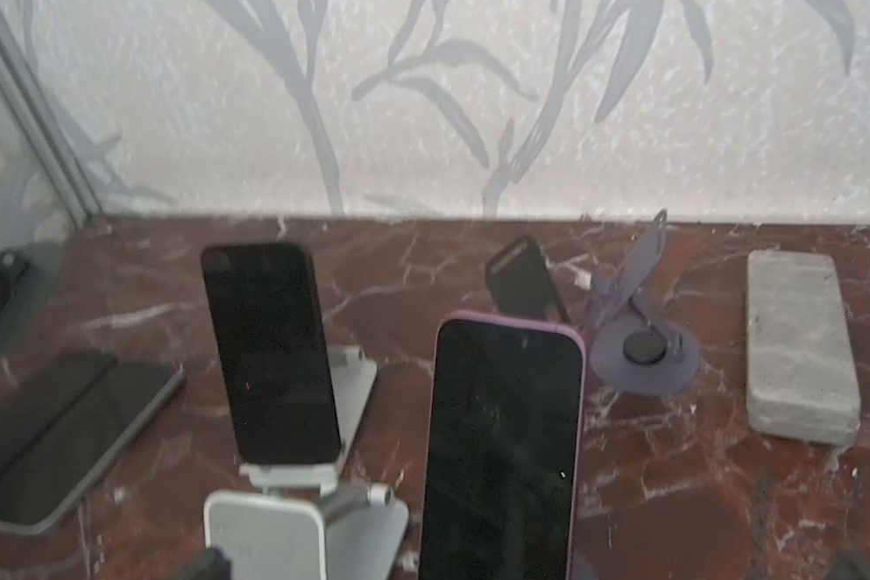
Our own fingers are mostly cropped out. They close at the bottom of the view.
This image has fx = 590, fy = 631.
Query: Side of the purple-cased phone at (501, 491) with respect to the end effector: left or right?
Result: Left, no doubt.
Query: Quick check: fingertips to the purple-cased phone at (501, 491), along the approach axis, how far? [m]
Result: The purple-cased phone at (501, 491) is 0.124 m ahead.
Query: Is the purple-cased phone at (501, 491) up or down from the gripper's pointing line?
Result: It's down.
